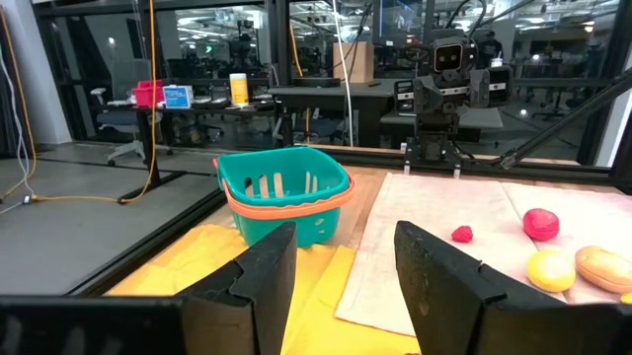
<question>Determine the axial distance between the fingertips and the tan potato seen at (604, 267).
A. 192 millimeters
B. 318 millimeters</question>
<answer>A. 192 millimeters</answer>
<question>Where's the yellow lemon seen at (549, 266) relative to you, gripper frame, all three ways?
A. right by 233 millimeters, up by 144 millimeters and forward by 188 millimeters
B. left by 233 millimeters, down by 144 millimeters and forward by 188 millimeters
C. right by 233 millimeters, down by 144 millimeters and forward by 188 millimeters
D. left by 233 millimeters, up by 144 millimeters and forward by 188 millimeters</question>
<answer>C. right by 233 millimeters, down by 144 millimeters and forward by 188 millimeters</answer>
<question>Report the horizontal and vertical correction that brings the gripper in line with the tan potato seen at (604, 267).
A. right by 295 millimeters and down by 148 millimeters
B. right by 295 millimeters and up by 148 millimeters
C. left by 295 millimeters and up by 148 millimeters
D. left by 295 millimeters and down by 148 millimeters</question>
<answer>A. right by 295 millimeters and down by 148 millimeters</answer>
